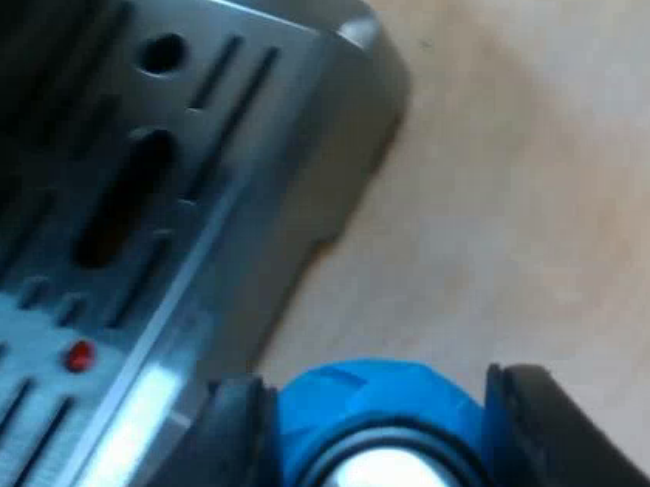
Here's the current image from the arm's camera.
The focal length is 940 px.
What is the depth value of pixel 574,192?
35.1 cm.
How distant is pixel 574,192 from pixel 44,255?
19.2 cm.
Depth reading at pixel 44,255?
31.7 cm.
